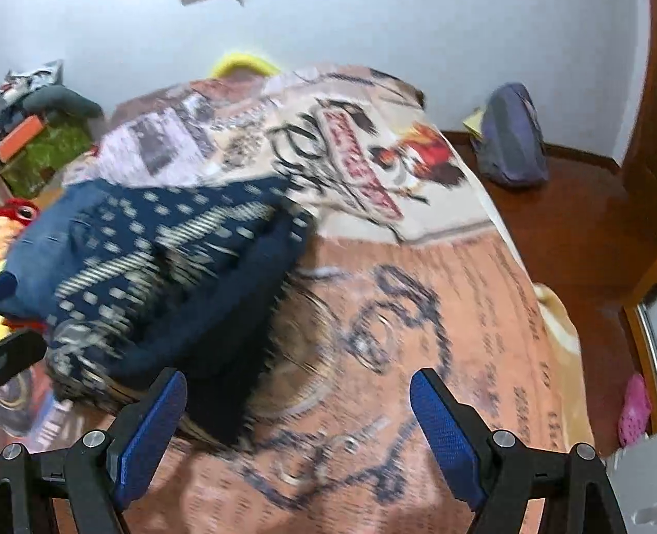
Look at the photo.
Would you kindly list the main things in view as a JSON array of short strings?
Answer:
["bed with printed cover", "pile of clothes", "backpack", "pink shoe-like object", "curved yellow object", "gripper fingers", "wall", "floor"]
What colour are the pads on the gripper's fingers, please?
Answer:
Blue
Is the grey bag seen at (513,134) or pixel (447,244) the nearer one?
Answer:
pixel (447,244)
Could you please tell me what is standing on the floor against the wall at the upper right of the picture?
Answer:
A backpack
